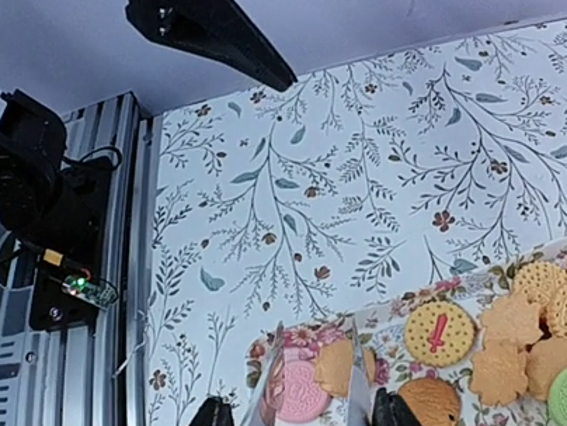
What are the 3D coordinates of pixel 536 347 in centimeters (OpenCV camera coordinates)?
(15.7, 8.7, 26.3)

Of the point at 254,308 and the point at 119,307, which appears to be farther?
the point at 119,307

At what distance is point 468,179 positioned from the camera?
384mm

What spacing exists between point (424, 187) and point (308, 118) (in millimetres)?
145

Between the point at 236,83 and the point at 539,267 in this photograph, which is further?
the point at 236,83

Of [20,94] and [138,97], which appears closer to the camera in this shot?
[20,94]

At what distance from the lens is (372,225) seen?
0.38 meters

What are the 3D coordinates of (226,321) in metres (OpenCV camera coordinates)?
(-0.043, 0.083, 0.358)

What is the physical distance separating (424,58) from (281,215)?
0.25m

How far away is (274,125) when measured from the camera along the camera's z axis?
0.48 metres

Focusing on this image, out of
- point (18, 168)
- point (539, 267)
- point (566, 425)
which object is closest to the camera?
point (566, 425)

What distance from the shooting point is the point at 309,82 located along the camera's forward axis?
0.51 metres

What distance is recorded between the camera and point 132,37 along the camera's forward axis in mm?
524

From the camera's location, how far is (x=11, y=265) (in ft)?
1.46

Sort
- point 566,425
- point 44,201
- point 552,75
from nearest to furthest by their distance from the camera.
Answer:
point 566,425 → point 44,201 → point 552,75

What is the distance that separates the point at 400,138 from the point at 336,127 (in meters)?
0.07

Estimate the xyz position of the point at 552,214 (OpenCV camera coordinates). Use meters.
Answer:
(0.215, 0.005, 0.343)

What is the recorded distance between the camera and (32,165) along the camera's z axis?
1.083 feet

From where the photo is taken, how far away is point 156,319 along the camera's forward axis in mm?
372

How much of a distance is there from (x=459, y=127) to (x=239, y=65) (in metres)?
0.28

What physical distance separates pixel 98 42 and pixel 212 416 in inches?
21.26

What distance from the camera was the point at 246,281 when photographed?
1.232 ft

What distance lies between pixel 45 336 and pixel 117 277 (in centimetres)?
8.6
